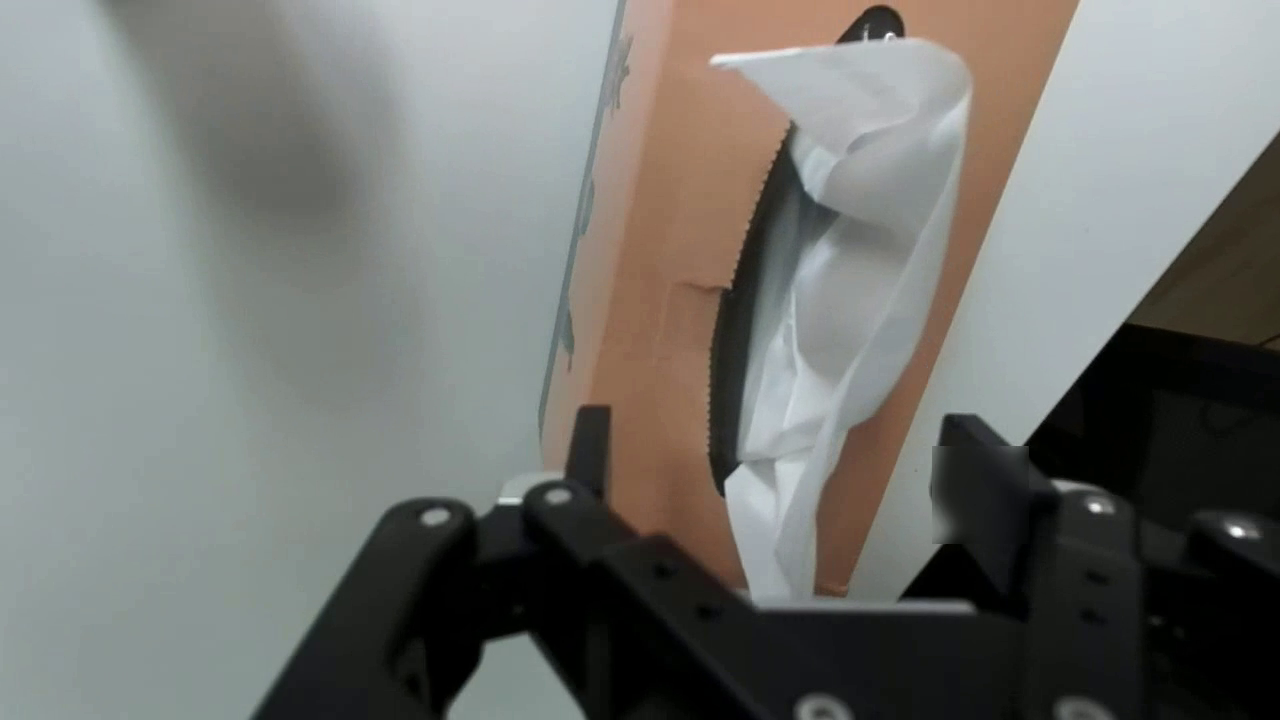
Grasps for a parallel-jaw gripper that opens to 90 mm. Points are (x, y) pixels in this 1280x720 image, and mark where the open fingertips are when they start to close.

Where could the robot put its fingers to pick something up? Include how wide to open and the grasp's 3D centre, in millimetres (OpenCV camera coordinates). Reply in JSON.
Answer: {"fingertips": [[752, 309], [940, 304]], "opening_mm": 56, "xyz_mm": [58, -16, 208]}

